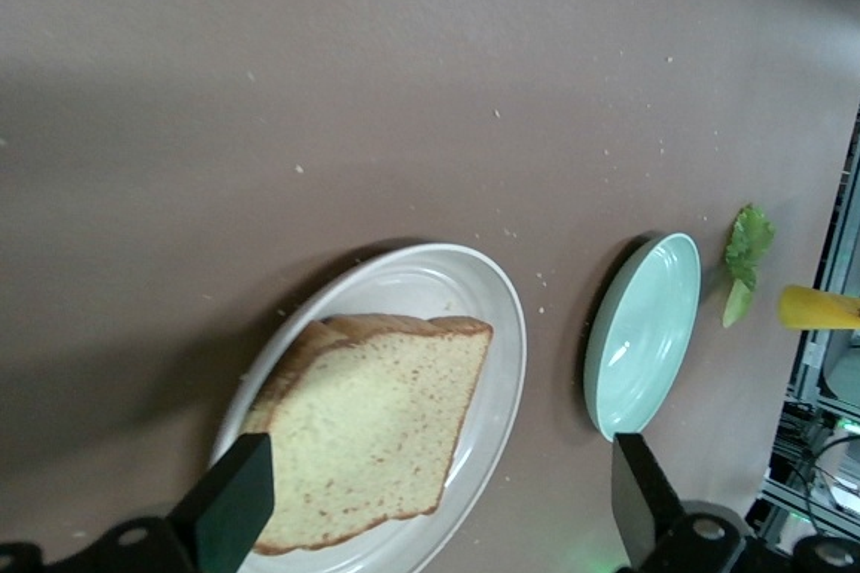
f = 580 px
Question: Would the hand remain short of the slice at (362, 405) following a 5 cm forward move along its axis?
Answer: Yes

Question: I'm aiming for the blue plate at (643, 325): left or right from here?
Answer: Right

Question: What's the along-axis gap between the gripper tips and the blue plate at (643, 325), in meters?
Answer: Roughly 0.391 m

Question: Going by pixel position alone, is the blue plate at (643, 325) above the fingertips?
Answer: Yes

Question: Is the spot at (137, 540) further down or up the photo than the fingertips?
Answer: Down

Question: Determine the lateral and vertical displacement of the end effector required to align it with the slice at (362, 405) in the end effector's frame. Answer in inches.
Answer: Left by 1.8 in, then down by 1.2 in

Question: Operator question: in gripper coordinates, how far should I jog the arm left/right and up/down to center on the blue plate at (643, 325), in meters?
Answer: Right by 0.168 m, then down by 0.068 m

